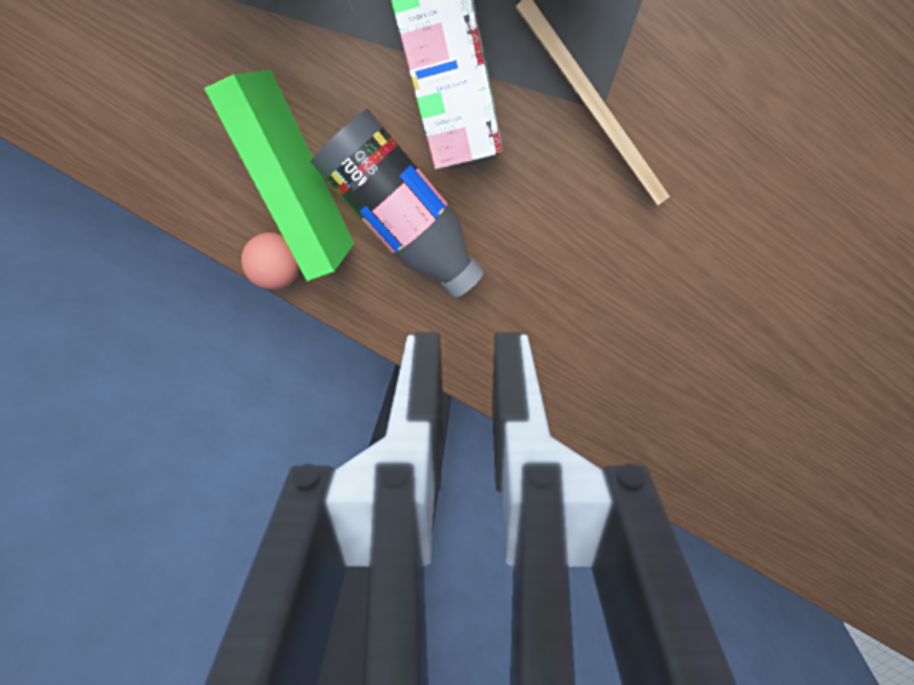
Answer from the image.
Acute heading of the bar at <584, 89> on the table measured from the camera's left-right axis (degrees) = 49
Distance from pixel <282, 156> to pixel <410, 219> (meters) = 0.09
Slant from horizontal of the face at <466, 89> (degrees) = 0
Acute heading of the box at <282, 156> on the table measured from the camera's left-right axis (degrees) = 69
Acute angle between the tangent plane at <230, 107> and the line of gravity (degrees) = 90
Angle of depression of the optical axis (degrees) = 62
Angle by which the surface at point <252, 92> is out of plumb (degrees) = 0
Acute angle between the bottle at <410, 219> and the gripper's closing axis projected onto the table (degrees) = 51
